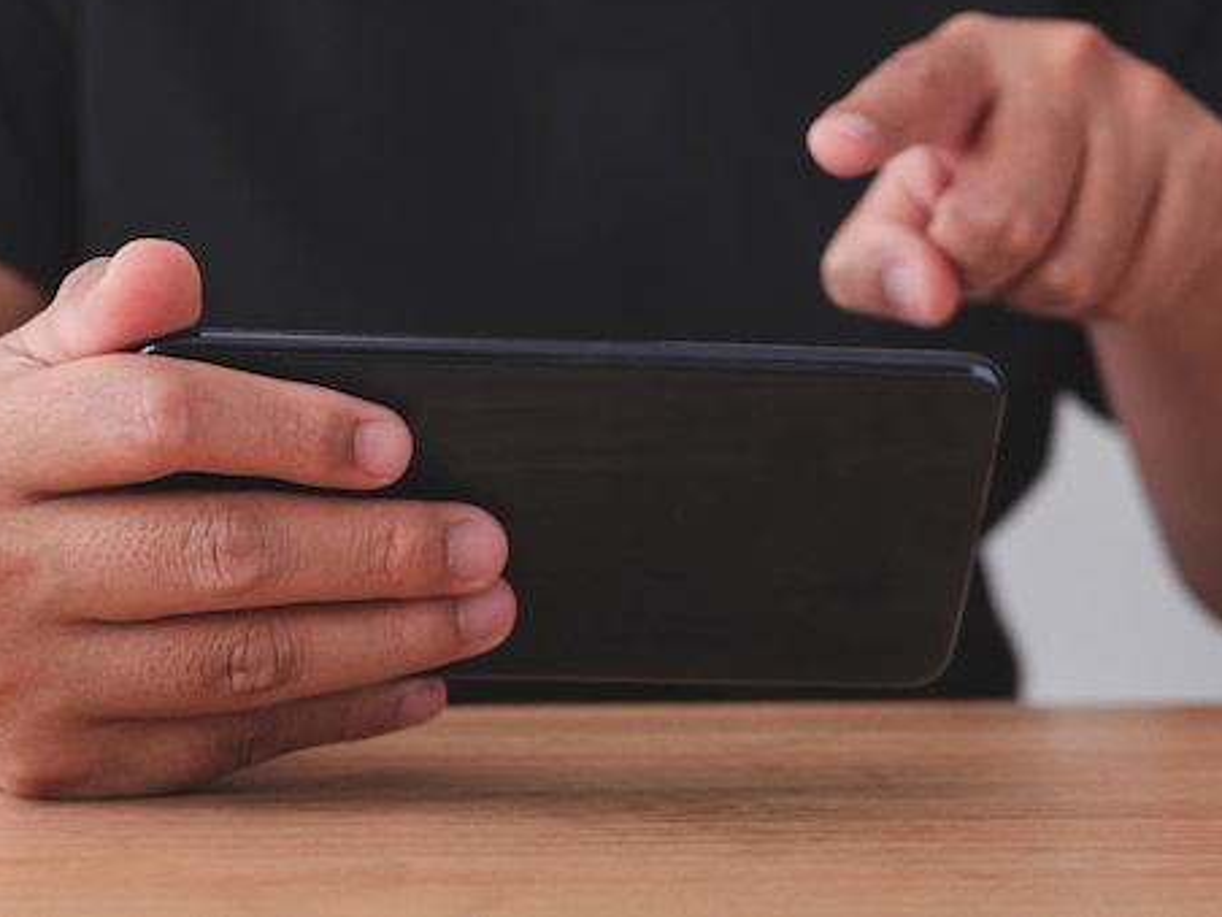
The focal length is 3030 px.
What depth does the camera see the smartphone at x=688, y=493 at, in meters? Looks like 0.566 meters.
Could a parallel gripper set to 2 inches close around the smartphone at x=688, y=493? No
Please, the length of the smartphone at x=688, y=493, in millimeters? Probably 158 millimeters.
